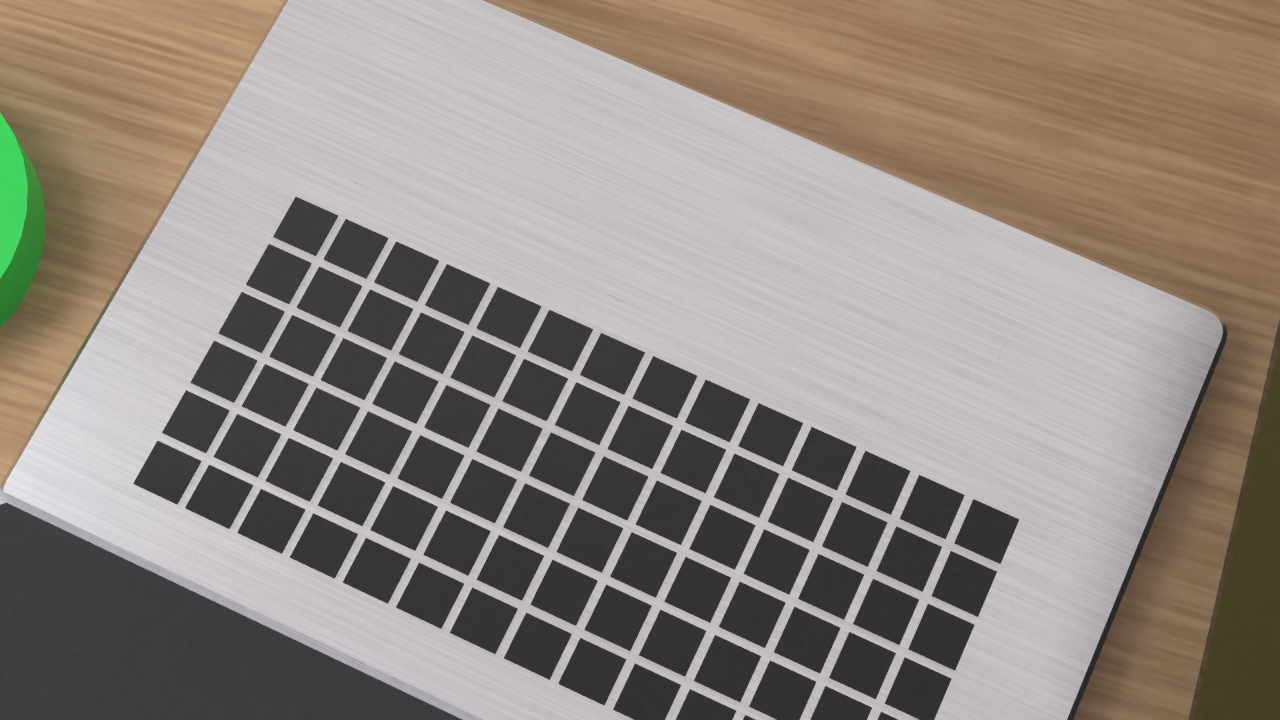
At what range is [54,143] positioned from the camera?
29.89 inches

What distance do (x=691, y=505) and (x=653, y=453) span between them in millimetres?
21

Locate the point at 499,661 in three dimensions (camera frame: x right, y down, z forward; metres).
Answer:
(-0.044, 0.095, 0.690)

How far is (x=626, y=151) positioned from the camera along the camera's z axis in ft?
2.45

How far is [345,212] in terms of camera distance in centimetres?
73.9

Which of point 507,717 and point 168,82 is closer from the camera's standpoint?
point 507,717

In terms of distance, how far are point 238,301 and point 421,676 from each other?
0.14 metres

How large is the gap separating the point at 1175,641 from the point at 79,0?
0.44 meters

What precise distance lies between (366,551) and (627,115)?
6.88 inches

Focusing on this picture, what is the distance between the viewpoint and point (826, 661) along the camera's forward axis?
69.1cm

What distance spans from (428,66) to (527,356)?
4.40 inches

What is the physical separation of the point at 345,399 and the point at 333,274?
44 mm

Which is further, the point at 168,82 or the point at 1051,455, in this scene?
the point at 168,82

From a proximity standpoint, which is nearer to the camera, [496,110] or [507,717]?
[507,717]

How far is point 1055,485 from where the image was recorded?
27.96 inches

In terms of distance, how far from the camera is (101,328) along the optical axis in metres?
0.72

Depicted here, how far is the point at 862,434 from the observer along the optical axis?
0.71m

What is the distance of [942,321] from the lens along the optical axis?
28.67 inches

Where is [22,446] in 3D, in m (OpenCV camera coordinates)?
(-0.201, 0.028, 0.713)

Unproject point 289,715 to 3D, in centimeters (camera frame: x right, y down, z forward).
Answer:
(-10.0, 10.1, 62.3)

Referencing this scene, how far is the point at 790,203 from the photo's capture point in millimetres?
742
